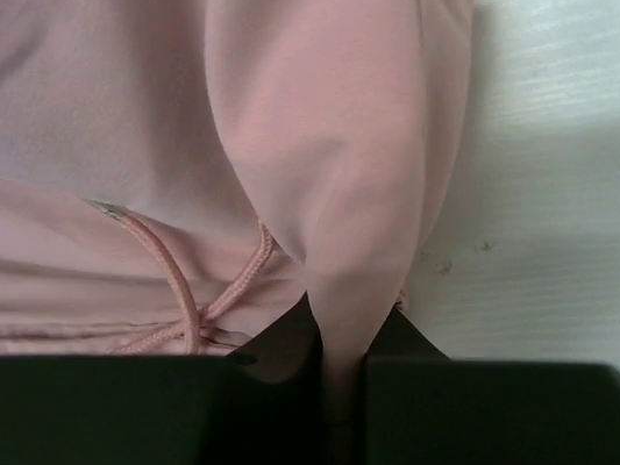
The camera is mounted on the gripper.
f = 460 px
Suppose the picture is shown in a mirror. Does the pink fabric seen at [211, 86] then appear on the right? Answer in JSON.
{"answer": "yes"}
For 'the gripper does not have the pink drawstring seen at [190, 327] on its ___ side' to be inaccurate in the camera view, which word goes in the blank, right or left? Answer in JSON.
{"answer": "left"}
